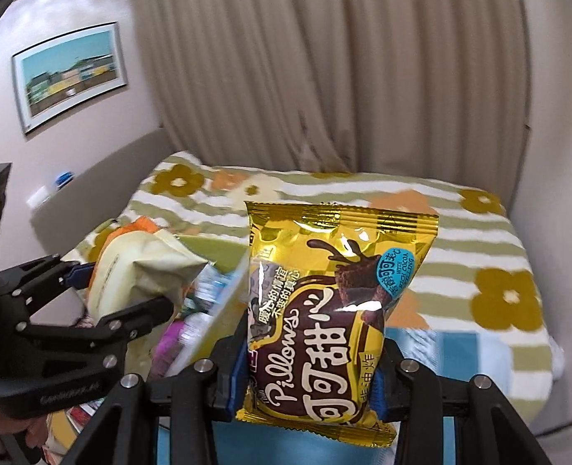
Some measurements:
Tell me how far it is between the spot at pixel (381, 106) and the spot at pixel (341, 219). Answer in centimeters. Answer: roughly 121.3 cm
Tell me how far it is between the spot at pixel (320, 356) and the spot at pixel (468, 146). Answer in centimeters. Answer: roughly 137.0 cm
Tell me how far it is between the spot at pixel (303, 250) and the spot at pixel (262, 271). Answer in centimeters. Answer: roughly 1.8 cm
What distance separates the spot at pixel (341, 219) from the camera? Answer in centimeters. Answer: It's roughly 10.0 cm from the lens.
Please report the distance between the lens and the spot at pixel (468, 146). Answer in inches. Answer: Roughly 39.0 in from the viewpoint.
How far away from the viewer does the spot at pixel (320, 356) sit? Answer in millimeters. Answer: Maybe 79 mm.
